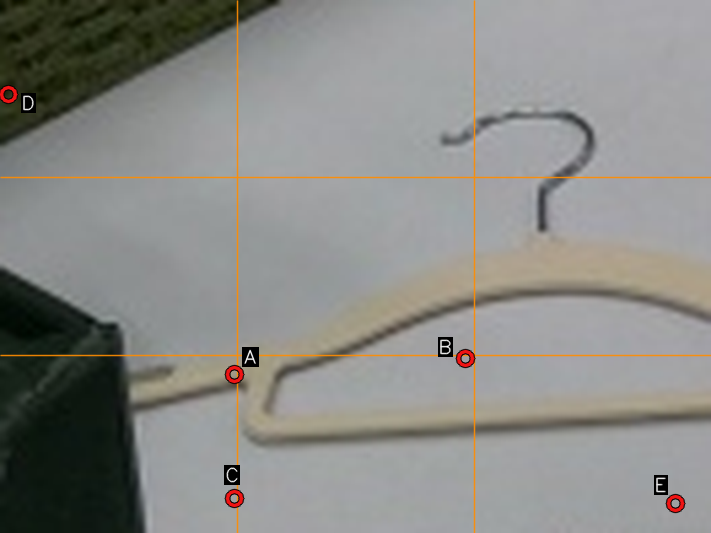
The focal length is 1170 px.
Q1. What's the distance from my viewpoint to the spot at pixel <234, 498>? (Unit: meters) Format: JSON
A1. {"result_m": 0.295}

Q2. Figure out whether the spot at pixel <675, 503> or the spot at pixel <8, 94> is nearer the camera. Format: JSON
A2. {"result": "spot at pixel <675, 503>"}

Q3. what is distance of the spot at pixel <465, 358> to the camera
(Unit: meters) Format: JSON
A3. {"result_m": 0.315}

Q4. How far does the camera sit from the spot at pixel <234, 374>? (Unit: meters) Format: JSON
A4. {"result_m": 0.330}

